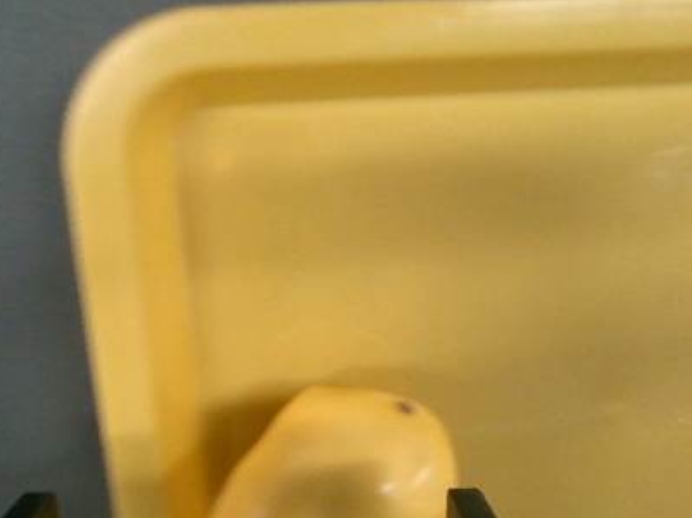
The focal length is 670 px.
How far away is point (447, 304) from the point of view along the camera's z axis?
0.725ft

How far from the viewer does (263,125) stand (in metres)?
0.197

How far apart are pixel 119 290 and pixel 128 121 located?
0.146 ft

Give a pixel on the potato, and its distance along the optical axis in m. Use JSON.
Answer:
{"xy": [328, 515], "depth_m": 0.175}

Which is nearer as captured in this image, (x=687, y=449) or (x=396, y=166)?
(x=396, y=166)

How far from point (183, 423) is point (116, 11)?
123mm

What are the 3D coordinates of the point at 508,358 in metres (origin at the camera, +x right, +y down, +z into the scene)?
(0.054, 0.034, 0.229)

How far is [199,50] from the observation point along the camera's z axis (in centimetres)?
16.6

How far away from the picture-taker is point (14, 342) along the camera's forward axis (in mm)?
203

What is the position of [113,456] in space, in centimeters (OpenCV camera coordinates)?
(-6.7, 5.7, 18.6)

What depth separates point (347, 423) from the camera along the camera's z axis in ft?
0.592

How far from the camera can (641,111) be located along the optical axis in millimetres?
217

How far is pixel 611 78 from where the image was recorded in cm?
20.6

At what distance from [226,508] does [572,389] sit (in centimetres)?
12.6

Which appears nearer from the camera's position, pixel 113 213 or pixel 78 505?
pixel 113 213

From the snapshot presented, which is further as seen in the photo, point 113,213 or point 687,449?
point 687,449

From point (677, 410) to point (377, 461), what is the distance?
0.430 ft

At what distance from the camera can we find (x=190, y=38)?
0.538ft
